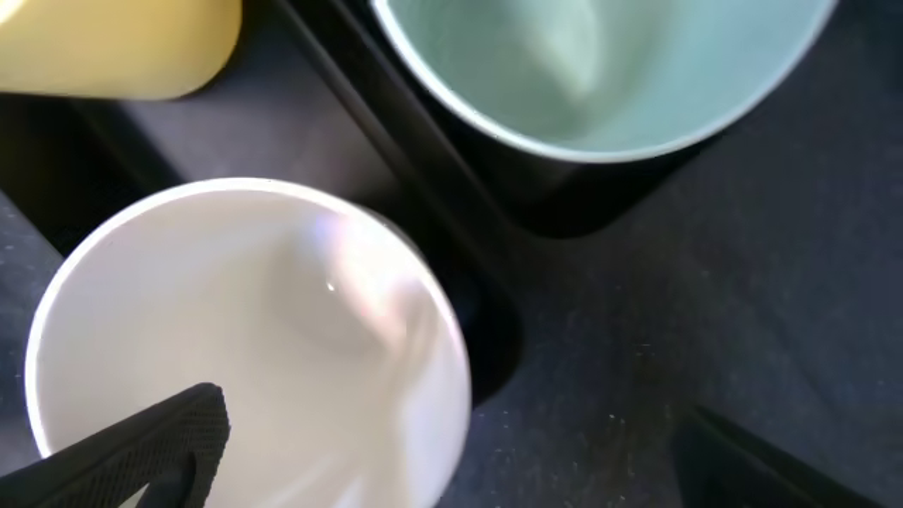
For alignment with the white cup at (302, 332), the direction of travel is left.
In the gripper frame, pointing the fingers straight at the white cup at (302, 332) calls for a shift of 5.1 cm left and 2.3 cm down.
